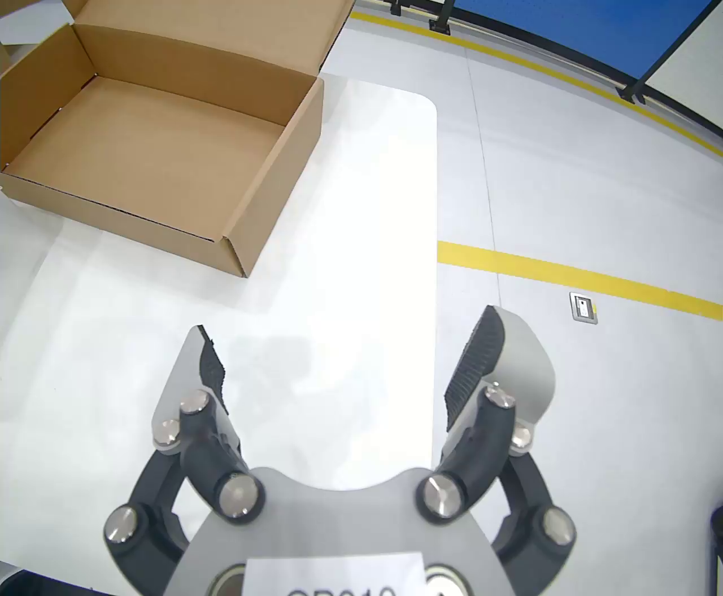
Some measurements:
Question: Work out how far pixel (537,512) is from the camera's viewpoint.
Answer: Looks like 6.3 cm.

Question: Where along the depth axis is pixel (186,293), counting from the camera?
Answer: Roughly 25.4 cm from the viewpoint.

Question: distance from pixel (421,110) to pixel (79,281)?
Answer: Somewhere around 44.8 cm.

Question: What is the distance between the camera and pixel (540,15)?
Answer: Around 112.6 cm.

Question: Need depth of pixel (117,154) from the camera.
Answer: The camera is 28.9 cm from pixel (117,154).

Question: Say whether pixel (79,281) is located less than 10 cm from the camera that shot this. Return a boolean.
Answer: false

